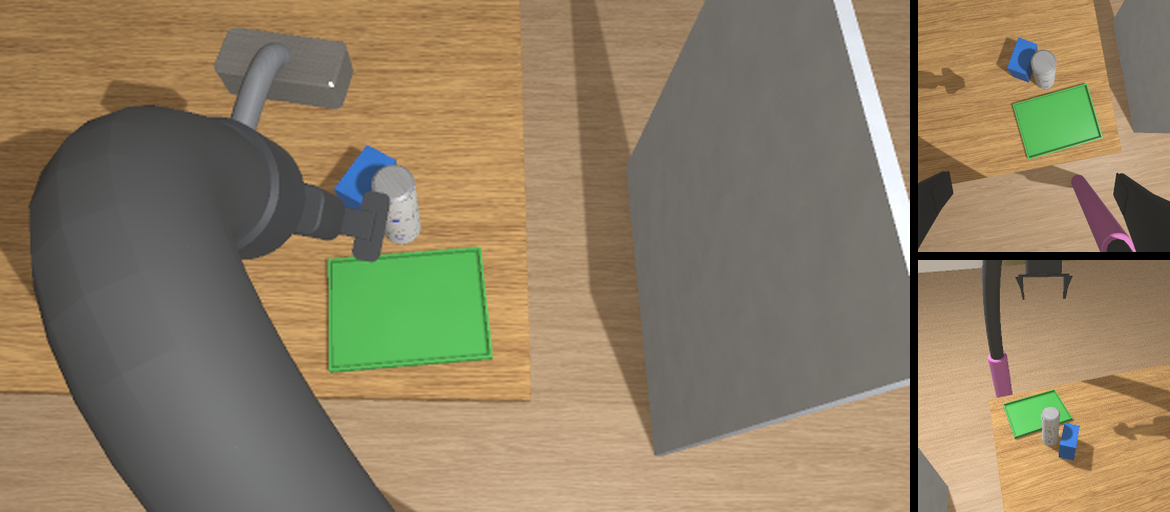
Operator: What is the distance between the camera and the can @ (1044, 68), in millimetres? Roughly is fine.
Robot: I'd estimate 373 mm.
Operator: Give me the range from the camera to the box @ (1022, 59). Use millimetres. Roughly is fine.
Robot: 437 mm.
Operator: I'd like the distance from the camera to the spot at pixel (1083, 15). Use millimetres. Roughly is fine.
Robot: Somewhere near 509 mm.
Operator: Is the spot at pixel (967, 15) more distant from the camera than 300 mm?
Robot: yes
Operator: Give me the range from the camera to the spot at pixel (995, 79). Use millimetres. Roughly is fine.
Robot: It's 512 mm away.
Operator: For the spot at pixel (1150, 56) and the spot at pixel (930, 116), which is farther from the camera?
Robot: The spot at pixel (1150, 56), I'd say.
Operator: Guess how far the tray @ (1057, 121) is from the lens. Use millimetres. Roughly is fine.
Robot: About 500 mm.
